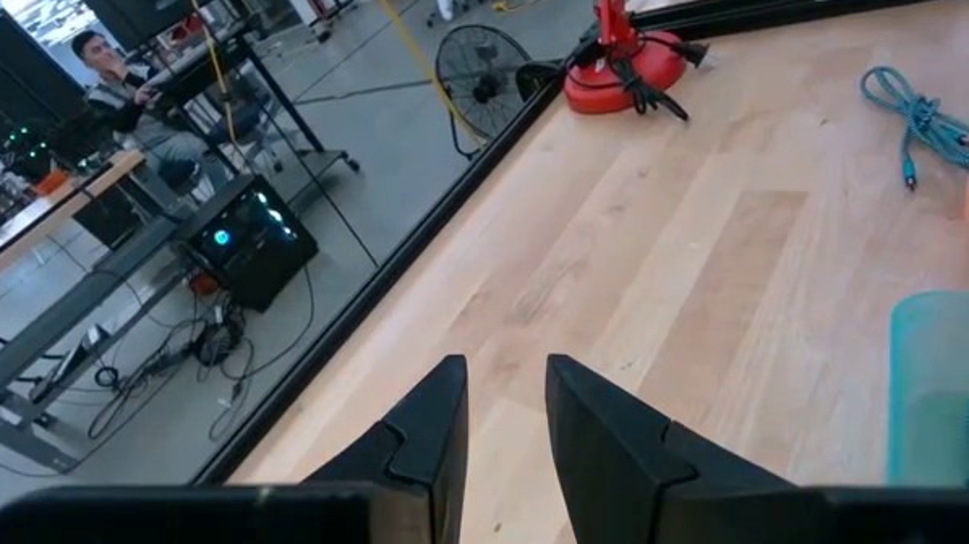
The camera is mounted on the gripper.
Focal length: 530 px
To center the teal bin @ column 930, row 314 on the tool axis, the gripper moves 25.7 cm to the right and 6.2 cm down.
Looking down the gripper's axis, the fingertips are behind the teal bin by 17.3 cm.
